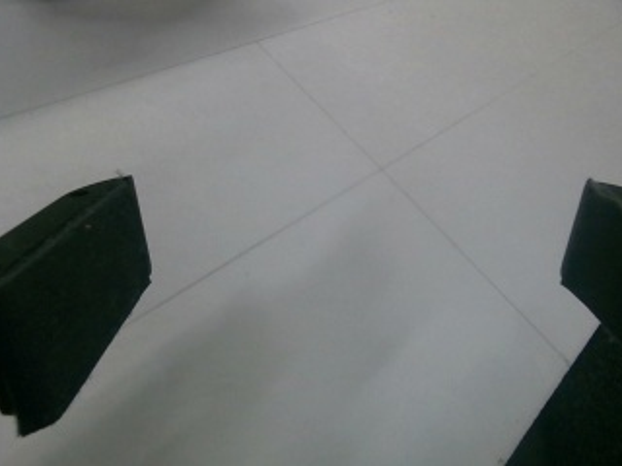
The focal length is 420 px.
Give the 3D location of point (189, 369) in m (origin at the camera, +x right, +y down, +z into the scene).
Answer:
(-0.036, 0.041, 0.127)

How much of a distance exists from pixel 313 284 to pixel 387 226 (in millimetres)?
42

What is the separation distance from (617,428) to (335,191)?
134mm

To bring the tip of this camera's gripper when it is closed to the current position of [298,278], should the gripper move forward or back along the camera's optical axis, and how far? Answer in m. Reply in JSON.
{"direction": "forward", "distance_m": 0.043}

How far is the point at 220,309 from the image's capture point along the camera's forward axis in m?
0.14

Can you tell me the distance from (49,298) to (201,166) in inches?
4.32

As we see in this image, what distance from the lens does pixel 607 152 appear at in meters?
0.23

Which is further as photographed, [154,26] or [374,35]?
[374,35]

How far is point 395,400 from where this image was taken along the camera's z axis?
0.14m

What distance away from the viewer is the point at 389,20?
0.25 m

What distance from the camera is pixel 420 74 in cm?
22.8

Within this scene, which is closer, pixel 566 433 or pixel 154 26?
pixel 566 433

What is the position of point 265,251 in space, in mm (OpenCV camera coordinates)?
(-16, 7, 153)

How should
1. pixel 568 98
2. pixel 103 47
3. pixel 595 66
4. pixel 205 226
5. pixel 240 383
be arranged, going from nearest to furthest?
pixel 240 383 → pixel 205 226 → pixel 103 47 → pixel 568 98 → pixel 595 66

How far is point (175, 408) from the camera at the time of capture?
121 millimetres

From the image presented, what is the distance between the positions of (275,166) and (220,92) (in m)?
0.04

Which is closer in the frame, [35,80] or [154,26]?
[35,80]

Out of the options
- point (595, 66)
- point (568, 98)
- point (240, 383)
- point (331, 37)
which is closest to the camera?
point (240, 383)

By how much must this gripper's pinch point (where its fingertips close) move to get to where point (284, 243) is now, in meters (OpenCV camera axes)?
(-0.018, 0.009, 0.049)

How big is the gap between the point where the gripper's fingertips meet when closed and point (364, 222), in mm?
63

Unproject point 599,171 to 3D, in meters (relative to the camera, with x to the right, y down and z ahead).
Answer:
(0.156, -0.033, 0.221)

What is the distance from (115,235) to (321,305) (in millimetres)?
84

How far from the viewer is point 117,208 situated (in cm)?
7.8

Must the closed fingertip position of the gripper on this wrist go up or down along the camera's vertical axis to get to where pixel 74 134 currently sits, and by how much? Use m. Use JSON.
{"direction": "up", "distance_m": 0.032}

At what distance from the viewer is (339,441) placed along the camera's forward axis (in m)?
0.13

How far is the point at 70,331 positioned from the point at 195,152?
4.43 inches

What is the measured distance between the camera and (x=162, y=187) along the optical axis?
0.515 feet
